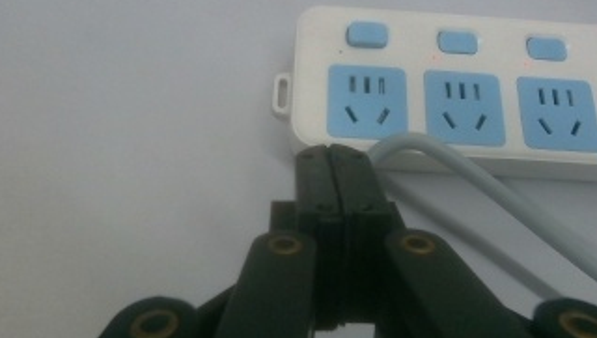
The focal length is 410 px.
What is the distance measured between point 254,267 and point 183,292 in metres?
0.124

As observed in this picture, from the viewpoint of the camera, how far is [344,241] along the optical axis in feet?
0.269

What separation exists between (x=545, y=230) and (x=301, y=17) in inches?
5.30

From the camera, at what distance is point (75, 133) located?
194 millimetres

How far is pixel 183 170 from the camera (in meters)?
0.192

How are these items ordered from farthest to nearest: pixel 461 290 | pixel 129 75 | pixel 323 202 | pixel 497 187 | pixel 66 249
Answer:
pixel 129 75 > pixel 66 249 > pixel 497 187 > pixel 323 202 > pixel 461 290

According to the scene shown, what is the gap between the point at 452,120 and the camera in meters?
0.173

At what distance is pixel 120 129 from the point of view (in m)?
0.195

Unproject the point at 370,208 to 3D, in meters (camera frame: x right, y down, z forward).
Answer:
(0.015, 0.008, 0.084)

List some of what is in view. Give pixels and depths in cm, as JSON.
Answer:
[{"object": "white power strip", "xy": [478, 99], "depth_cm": 17.6}]

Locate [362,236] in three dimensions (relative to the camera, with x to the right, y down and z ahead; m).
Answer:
(0.013, 0.013, 0.082)

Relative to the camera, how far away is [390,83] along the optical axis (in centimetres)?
17.6

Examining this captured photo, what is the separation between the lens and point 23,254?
7.02 inches

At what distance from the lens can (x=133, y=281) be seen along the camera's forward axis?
0.178 metres

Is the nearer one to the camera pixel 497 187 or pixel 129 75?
pixel 497 187

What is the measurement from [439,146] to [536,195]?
0.254ft

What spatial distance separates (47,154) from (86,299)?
7.1cm

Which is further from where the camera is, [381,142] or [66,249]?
[66,249]
